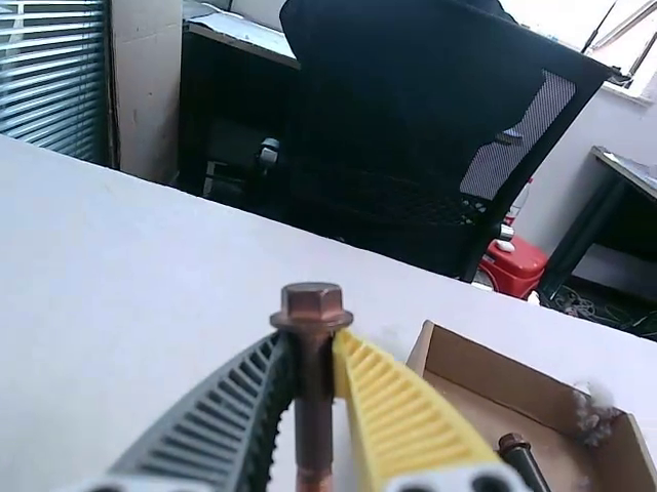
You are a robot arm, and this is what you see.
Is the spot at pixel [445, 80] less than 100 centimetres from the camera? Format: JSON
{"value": true}
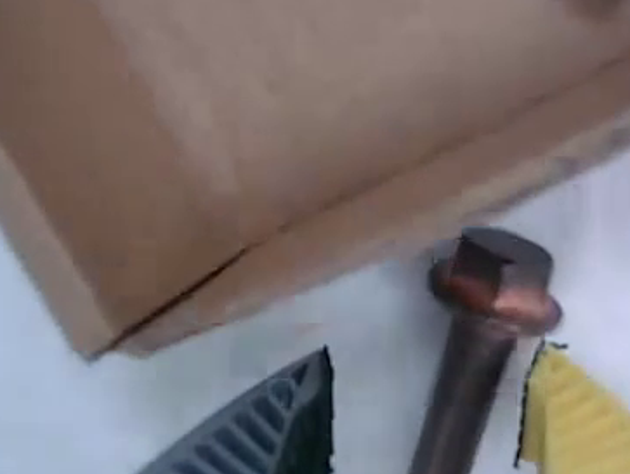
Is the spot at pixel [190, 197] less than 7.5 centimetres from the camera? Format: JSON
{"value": false}
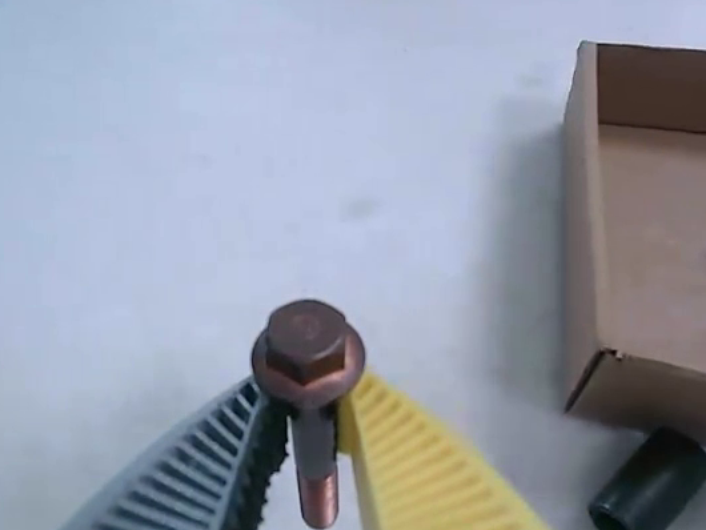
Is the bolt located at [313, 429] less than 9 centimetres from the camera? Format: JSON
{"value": false}
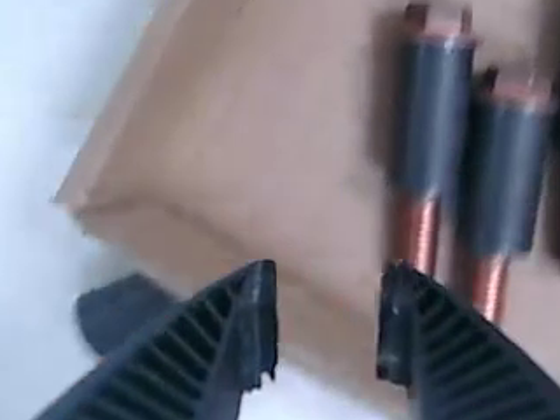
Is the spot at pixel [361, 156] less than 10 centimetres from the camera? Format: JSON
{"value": false}
